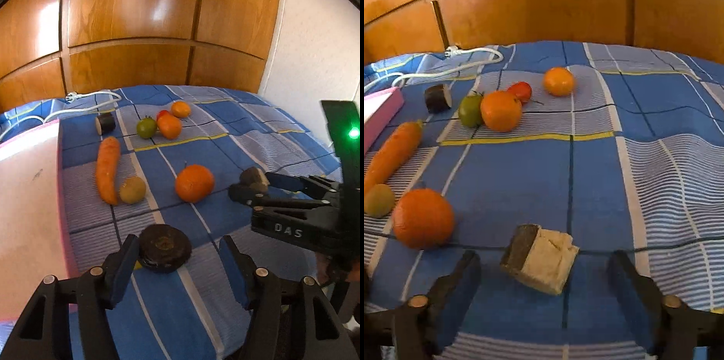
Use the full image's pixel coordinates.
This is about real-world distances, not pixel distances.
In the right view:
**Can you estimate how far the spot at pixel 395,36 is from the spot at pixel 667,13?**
I get 60.0 centimeters.

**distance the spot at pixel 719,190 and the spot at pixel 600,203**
I'd say 9.7 centimeters.

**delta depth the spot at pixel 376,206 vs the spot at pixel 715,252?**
Close to 3.8 centimeters.

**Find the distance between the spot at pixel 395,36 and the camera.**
I'd say 39.9 centimeters.

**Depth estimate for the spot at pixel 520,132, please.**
Estimated at 21.5 centimeters.

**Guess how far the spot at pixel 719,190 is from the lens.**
It's 14.4 centimeters away.

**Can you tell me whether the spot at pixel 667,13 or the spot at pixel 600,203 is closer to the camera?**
The spot at pixel 600,203 sits closer.

